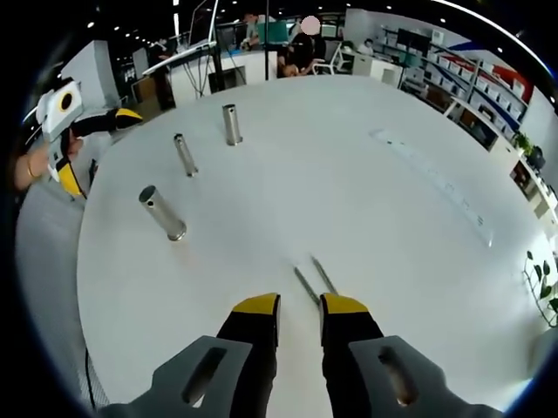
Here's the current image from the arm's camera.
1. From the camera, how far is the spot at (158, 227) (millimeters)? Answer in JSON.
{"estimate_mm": 177}
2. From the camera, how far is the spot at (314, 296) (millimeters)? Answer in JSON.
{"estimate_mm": 142}
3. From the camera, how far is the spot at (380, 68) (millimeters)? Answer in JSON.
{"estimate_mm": 2206}
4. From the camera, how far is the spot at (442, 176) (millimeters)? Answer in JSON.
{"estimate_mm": 243}
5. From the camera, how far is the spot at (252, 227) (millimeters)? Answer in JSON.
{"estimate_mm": 180}
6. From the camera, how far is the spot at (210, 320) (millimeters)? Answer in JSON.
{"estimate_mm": 126}
